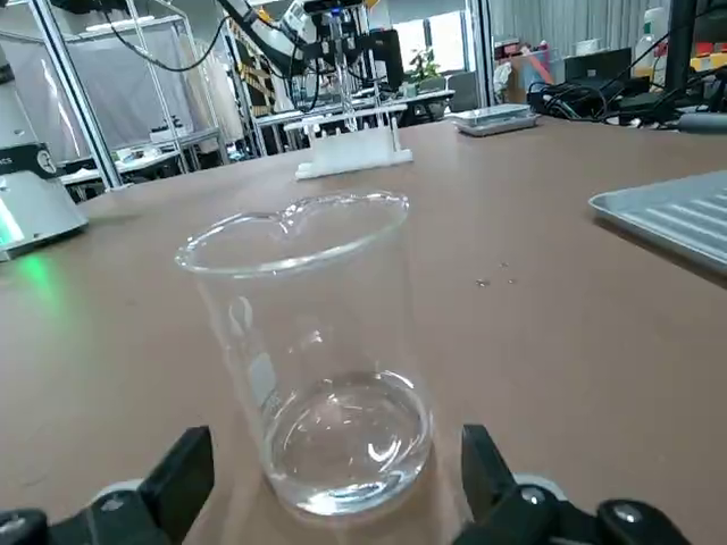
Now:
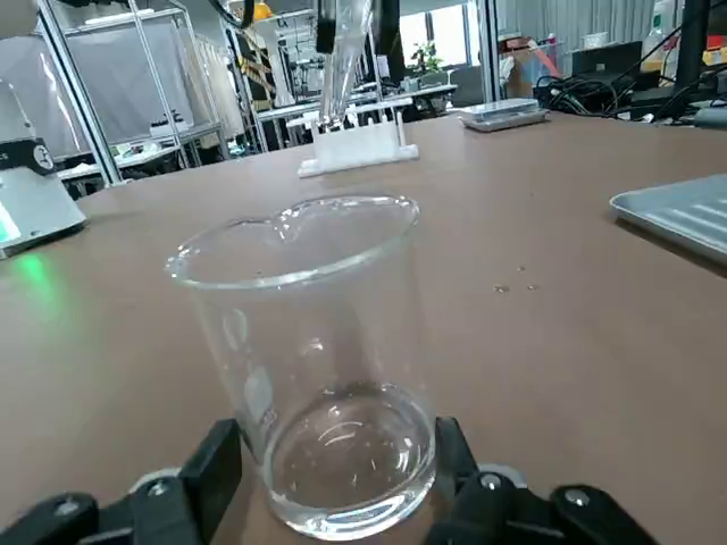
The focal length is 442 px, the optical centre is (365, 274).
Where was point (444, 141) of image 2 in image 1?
[438, 145]
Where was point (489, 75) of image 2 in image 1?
[483, 81]
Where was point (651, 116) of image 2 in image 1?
[638, 121]
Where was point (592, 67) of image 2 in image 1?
[583, 73]
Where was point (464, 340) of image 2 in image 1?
[444, 329]
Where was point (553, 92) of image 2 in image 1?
[545, 97]
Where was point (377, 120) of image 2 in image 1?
[375, 125]
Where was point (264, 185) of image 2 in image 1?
[261, 189]
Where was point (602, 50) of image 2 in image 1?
[593, 57]
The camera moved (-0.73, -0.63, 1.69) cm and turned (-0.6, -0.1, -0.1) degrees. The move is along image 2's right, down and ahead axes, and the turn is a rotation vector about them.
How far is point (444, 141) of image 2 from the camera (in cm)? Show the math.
Same point in image 1: (438, 145)
Lens distortion: small
With the camera's turn undone = (438, 145) rotated by (0.6, 0.1, 0.1) degrees = (439, 140)
Disparity in x = 439 - 444 = -5 px, too small to triangulate
Depth ≈ 88.8 cm
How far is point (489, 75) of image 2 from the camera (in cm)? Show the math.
Same point in image 1: (483, 81)
Lens distortion: small
With the camera's turn undone = (483, 81) rotated by (0.6, 0.1, 0.1) degrees = (485, 76)
Disparity in x = 485 - 489 = -4 px, too small to triangulate
Depth ≈ 125.9 cm
